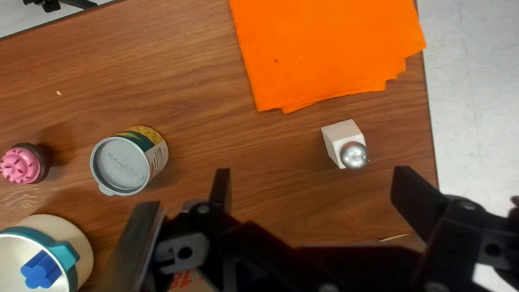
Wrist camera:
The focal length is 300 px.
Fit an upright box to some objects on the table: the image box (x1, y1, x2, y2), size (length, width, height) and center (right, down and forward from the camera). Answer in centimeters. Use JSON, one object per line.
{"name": "white block", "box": [321, 119, 366, 169], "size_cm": [3.6, 3.5, 5.3], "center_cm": [9.0, -0.4, 32.1]}
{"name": "can with grey lid", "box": [90, 126, 169, 195], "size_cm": [7.1, 6.4, 5.8], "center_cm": [-14.3, 1.4, 34.1]}

